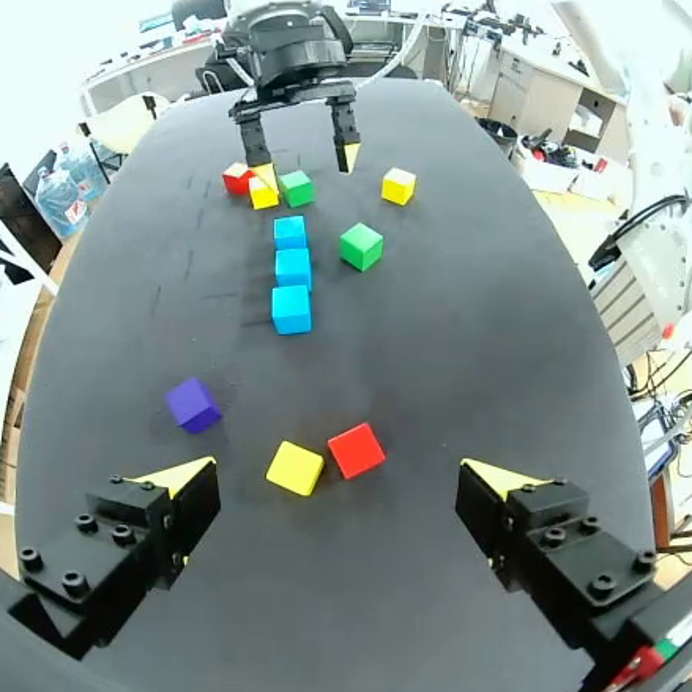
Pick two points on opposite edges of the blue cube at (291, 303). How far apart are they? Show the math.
True size: about 3.9 cm
Edge pixels: (290, 287), (293, 333)
Size in the image = sqrt((293 - 290)^2 + (333 - 287)^2) = 46 px
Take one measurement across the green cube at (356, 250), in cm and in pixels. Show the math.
True size: about 4.0 cm
Edge pixels: (346, 261), (375, 232)
Size in the image = sqrt((375 - 346)^2 + (261 - 232)^2) = 41 px
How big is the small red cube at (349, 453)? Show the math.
True size: about 3.0 cm
Edge pixels: (335, 461), (375, 441)
Size in the image = sqrt((375 - 335)^2 + (461 - 441)^2) = 45 px
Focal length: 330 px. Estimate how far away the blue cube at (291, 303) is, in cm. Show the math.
Depth = focal length * true size / size in the image = 330 * 3.9 / 46 = 28.0 cm
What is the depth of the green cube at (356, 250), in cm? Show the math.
Depth = focal length * true size / size in the image = 330 * 4.0 / 41 = 32.2 cm
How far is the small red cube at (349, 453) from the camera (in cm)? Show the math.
Depth = focal length * true size / size in the image = 330 * 3.0 / 45 = 22.0 cm
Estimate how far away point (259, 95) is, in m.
0.253
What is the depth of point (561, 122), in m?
1.323
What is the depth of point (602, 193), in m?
1.534
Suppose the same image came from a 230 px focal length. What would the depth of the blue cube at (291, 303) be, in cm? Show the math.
Depth = focal length * true size / size in the image = 230 * 3.9 / 46 = 19.5 cm
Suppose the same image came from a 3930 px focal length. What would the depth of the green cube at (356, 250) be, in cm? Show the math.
Depth = focal length * true size / size in the image = 3930 * 4.0 / 41 = 383.4 cm
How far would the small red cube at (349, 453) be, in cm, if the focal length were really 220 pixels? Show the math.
Depth = focal length * true size / size in the image = 220 * 3.0 / 45 = 14.7 cm
